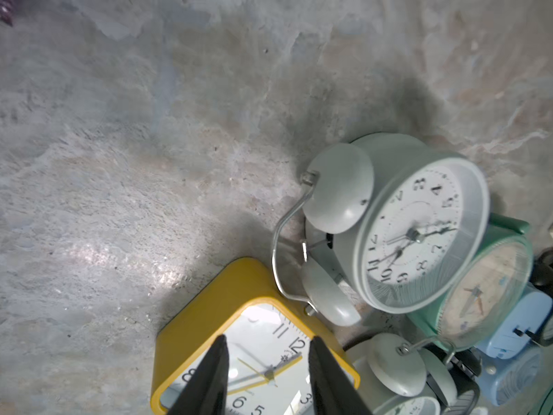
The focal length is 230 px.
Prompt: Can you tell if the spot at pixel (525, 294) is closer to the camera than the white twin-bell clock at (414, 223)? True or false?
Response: False.

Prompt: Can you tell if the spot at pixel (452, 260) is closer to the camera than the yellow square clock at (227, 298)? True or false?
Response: False.

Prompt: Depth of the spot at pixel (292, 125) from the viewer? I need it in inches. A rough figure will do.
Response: 6 inches.

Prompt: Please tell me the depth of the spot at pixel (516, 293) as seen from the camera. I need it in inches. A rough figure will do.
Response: 10 inches.

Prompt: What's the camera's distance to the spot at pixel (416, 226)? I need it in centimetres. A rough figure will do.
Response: 15 centimetres.

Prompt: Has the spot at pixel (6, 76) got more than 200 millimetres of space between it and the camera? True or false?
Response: False.

